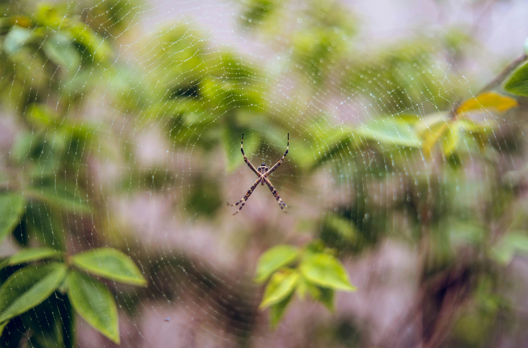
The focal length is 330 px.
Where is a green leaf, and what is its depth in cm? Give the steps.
Location: (109, 265)
Endpoints: (70, 256), (145, 279)
Size in pixels = sqrt((145 - 70)^2 + (279 - 256)^2) = 78 px
Actual size: about 4.7 cm
Distance = focal length * actual size / size in pixels = 330 * 4.7 / 78 = 19.9 cm
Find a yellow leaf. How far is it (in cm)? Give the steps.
Location: (488, 103)
Endpoints: (457, 108), (516, 100)
Size in pixels = sqrt((516 - 457)^2 + (108 - 100)^2) = 60 px
Actual size: about 3.6 cm
Distance = focal length * actual size / size in pixels = 330 * 3.6 / 60 = 19.8 cm
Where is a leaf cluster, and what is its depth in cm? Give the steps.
Location: (299, 276)
Endpoints: (256, 282), (346, 272)
Size in pixels = sqrt((346 - 256)^2 + (282 - 272)^2) = 91 px
Actual size: about 6.3 cm
Distance = focal length * actual size / size in pixels = 330 * 6.3 / 91 = 22.8 cm
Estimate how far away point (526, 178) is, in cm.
29.5
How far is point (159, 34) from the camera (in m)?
0.274
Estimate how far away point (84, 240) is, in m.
0.280
